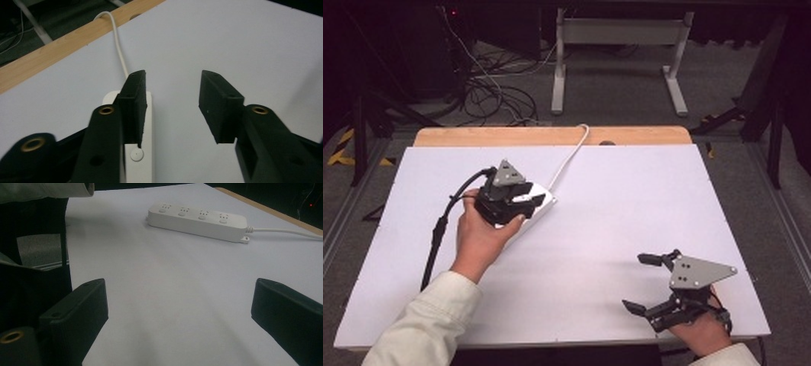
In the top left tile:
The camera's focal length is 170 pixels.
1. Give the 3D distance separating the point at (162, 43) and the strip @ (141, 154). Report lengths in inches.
Straight line: 9.0 inches.
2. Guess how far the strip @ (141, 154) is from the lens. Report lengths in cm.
The strip @ (141, 154) sits about 18.5 centimetres away.
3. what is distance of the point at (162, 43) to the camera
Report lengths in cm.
Close to 33.6 centimetres.
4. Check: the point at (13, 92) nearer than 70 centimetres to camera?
Yes
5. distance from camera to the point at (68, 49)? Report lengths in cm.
That's 35.0 centimetres.
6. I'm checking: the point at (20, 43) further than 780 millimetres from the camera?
Yes
